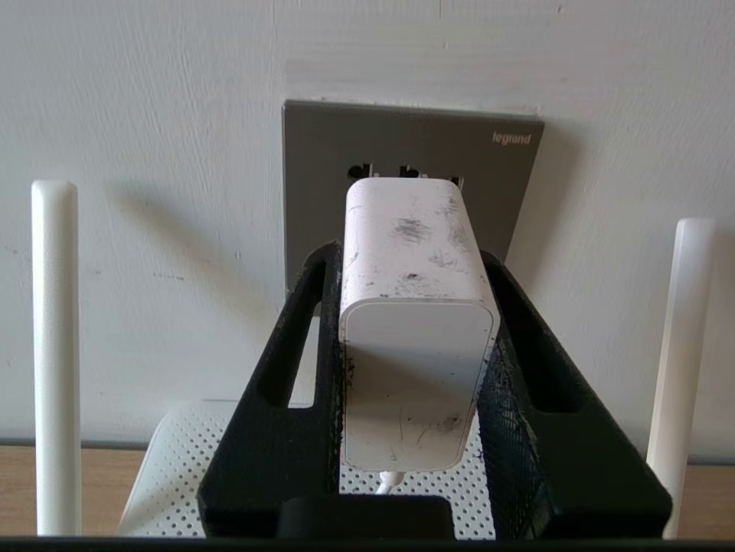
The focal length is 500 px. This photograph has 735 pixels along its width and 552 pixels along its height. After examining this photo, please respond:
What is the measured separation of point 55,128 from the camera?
0.17 meters

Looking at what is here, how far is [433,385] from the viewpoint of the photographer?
4.11 inches

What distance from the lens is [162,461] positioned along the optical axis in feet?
0.71

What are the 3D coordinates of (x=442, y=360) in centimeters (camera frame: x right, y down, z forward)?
(1.5, 1.7, 10.0)

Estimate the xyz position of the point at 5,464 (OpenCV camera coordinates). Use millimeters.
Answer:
(-183, 96, 246)

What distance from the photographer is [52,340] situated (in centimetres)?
16.9

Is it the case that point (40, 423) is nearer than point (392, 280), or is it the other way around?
point (392, 280)

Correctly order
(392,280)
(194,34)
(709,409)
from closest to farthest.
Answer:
(392,280), (194,34), (709,409)

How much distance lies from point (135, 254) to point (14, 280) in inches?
2.16

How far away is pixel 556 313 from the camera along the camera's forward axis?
21.9 cm

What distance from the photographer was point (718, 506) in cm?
27.5

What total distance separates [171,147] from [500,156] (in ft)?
0.37

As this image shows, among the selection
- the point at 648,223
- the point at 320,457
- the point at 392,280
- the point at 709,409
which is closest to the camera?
the point at 320,457

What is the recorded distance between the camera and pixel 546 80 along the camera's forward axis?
0.16 meters

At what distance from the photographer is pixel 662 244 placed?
0.20 m

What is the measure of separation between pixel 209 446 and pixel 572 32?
21.8cm

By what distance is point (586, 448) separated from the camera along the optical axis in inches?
2.92

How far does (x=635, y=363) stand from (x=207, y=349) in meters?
0.20

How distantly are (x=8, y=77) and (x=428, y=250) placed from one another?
15.0cm

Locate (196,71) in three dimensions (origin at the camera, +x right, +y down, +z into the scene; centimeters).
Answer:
(-5.4, -6.5, 15.7)

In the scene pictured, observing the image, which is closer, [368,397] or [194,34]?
[368,397]
